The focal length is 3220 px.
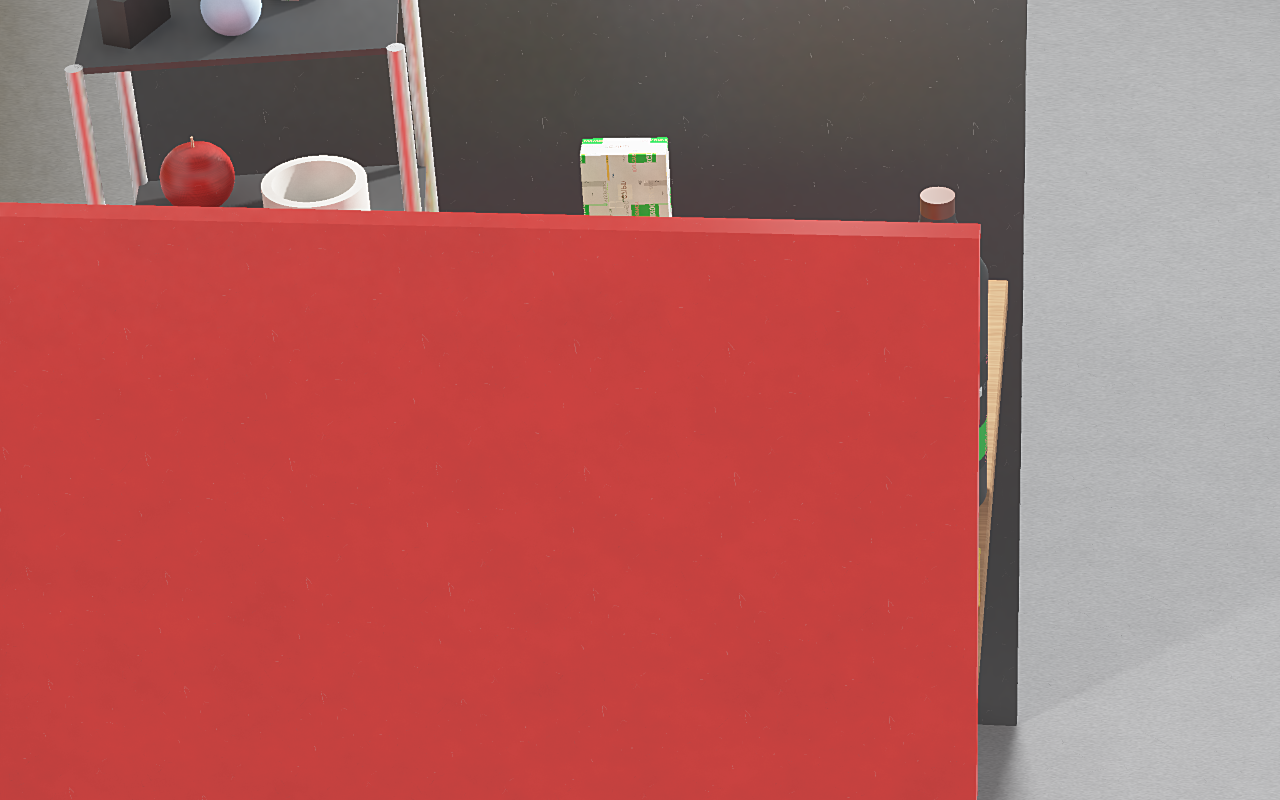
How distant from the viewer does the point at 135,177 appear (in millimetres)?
2984

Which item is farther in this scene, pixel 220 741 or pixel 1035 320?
pixel 1035 320

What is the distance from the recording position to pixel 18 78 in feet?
17.39

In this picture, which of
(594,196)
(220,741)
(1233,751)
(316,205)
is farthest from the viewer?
(1233,751)

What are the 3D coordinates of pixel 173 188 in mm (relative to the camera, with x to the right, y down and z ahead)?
(-422, -191, 2905)

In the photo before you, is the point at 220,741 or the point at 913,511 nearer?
the point at 913,511

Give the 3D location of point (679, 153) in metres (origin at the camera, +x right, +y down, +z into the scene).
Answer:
(0.042, -0.261, 3.401)

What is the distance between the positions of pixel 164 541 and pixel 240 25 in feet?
1.56

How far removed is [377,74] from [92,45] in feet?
2.38

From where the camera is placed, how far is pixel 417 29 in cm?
291.5

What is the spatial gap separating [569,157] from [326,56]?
0.78 meters

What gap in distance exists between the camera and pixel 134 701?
8.349 ft

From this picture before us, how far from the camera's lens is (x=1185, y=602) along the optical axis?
3.94 meters

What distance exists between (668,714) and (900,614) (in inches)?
8.19

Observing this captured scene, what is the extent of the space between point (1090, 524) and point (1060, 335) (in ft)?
1.49

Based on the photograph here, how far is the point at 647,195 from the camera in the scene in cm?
317.0

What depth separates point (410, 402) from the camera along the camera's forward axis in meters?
2.35

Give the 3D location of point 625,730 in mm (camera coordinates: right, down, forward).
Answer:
(-11, 256, 2493)

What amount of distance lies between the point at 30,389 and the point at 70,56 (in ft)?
10.05

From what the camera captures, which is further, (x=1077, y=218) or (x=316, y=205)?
(x=1077, y=218)

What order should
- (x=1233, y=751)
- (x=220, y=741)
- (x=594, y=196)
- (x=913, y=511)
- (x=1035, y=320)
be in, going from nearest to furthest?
(x=913, y=511) < (x=220, y=741) < (x=594, y=196) < (x=1233, y=751) < (x=1035, y=320)

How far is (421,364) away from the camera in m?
2.33

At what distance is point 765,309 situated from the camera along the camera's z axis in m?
2.27
